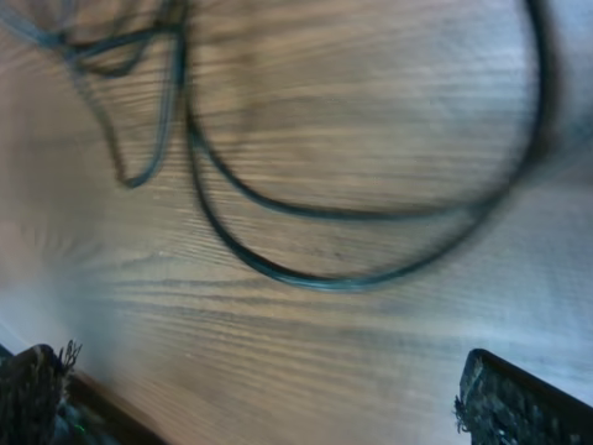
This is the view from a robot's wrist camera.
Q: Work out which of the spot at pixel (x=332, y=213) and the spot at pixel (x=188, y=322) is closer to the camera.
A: the spot at pixel (x=332, y=213)
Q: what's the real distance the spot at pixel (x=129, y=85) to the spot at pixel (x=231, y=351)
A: about 18.1 cm
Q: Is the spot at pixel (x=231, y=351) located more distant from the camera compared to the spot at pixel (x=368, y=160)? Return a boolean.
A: true
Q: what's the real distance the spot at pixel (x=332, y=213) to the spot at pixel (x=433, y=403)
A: about 9.4 cm
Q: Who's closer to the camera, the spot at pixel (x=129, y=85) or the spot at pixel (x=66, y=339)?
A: the spot at pixel (x=129, y=85)
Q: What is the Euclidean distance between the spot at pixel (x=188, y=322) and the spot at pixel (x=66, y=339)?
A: about 26.0 cm
